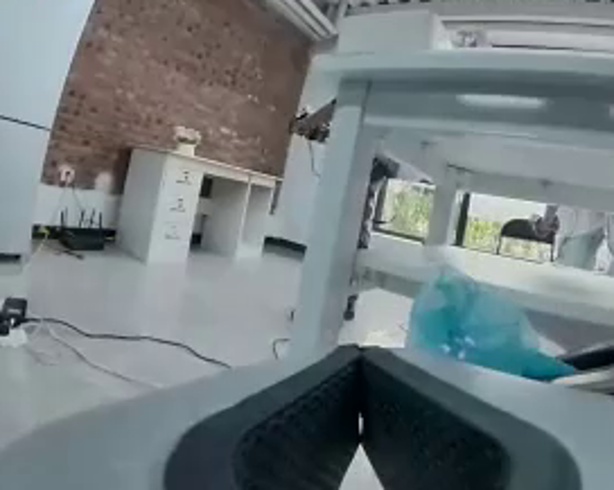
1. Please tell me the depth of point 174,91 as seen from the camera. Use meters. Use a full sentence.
Along the camera's viewing axis, point 174,91 is 2.6 m out.
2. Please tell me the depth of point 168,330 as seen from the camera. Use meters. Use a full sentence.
Along the camera's viewing axis, point 168,330 is 1.4 m out.
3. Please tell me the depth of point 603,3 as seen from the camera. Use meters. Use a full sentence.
Along the camera's viewing axis, point 603,3 is 1.9 m out.
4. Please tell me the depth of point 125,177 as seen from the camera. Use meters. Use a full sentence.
Along the camera's viewing axis, point 125,177 is 2.5 m out.
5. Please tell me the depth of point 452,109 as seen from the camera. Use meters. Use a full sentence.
Along the camera's viewing axis, point 452,109 is 0.3 m out.
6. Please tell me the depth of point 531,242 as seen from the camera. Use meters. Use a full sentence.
Along the camera's viewing axis, point 531,242 is 2.6 m out.
